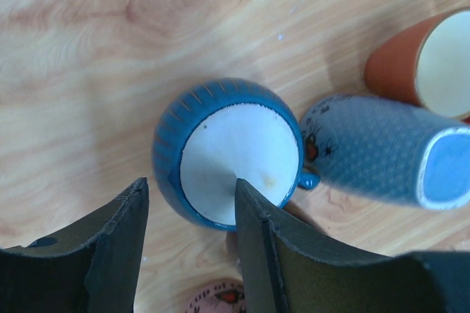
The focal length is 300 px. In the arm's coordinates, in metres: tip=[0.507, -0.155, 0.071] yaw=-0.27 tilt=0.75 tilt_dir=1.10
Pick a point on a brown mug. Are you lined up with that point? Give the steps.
Brown mug: at (424, 69)
Spot straight below the gripper: (190, 184)
Error right in the picture ≈ 0.137 m
Error up in the picture ≈ 0.060 m
Picture right, in the arm's axes = (cos(yaw), sin(yaw)) = (cos(-0.27), sin(-0.27)) = (0.964, -0.267)
Picture up, in the arm's axes = (-sin(yaw), cos(yaw)) = (0.267, 0.964)
Move = error right × picture right + error up × picture up = 0.137 × (0.964, -0.267) + 0.060 × (0.267, 0.964) = (0.148, 0.021) m
New position = tip + move = (0.507, -0.155) + (0.148, 0.021) = (0.655, -0.134) m
Distance to move = √(0.148² + 0.021²) = 0.149 m
Lined up (within 0.02 m)? 0.149 ≥ 0.02, so no
